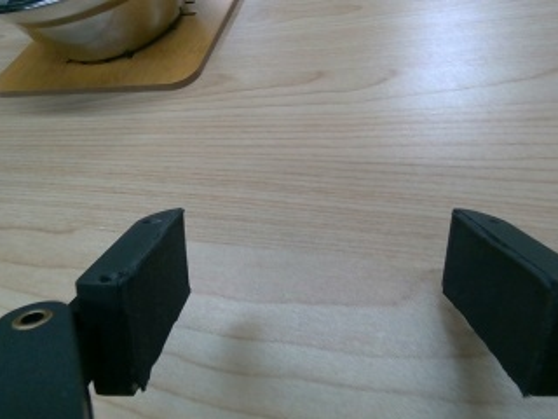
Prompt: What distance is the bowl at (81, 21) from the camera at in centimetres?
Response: 18.6

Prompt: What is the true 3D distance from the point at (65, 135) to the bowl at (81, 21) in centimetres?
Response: 5.6

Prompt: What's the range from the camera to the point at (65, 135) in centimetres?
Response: 19.2

